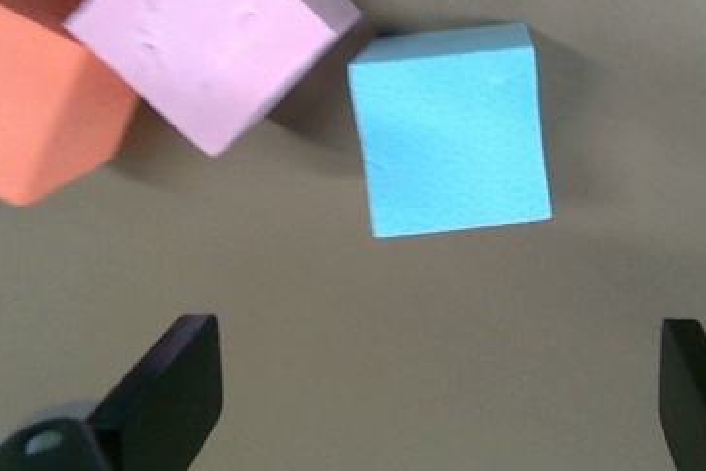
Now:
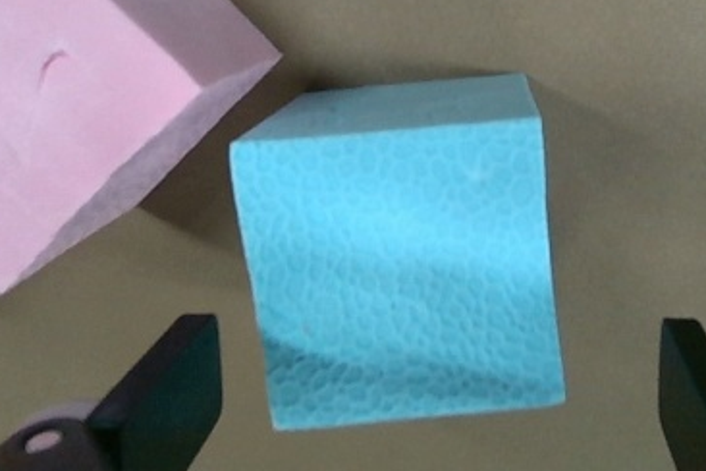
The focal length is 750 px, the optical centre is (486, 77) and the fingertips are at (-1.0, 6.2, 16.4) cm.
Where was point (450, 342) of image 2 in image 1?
[482, 183]
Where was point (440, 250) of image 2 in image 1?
[476, 127]
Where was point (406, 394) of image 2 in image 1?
[454, 214]
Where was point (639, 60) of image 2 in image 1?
[601, 13]
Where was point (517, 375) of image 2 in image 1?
[522, 201]
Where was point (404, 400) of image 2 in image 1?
[453, 217]
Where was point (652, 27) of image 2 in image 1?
out of view
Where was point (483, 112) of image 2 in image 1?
[498, 45]
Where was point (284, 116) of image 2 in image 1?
[372, 50]
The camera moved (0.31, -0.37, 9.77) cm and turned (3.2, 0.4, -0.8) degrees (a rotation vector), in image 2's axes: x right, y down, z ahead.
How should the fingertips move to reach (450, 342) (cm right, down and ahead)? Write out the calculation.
Match in image 1: (482, 183)
Lens distortion: small
With the camera's turn undone = (482, 183) rotated by (-3.2, -0.4, 0.8) degrees = (475, 226)
Shift in y = 226 - 342 = -116 px
Pixels from centre = 226 - 77 = 149 px
Depth = (focal length × move down - pixels from centre × move ahead) / shift = (750 × (-0.37) - 149 × 9.77) / (-116) = (-277.5 - 1455.73) / (-116) = -1733.23 / (-116) = 14.9 cm
Right of the camera = (x - centre x) × depth / focal length = (450 - 486) × 14.9 / 750 = -0.7 cm
Down from the camera = (y - centre y) × depth / focal length = (342 - 77) × 14.9 / 750 = 5.3 cm
From the fingertips = (right, down, depth) - fingertips = (-0.7, 5.3, 14.9) - (-1.0, 6.2, 16.4) = (0.3, -0.9, -1.5) cm
Between the fingers? maybe
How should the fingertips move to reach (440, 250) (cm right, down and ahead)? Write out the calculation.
Match in image 1: (476, 127)
Lens distortion: small
With the camera's turn undone = (476, 127) rotated by (-3.2, -0.4, 0.8) degrees = (470, 169)
Shift in y = 169 - 250 = -81 px
Pixels from centre = 169 - 77 = 92 px
Depth = (focal length × move down - pixels from centre × move ahead) / shift = (750 × (-0.37) - 92 × 9.77) / (-81) = (-277.5 - 898.84) / (-81) = -1176.34 / (-81) = 14.5 cm
Right of the camera = (x - centre x) × depth / focal length = (440 - 486) × 14.5 / 750 = -0.9 cm
Down from the camera = (y - centre y) × depth / focal length = (250 - 77) × 14.5 / 750 = 3.3 cm
From the fingertips = (right, down, depth) - fingertips = (-0.9, 3.3, 14.5) - (-1.0, 6.2, 16.4) = (0.1, -2.9, -1.9) cm
Between the fingers? no
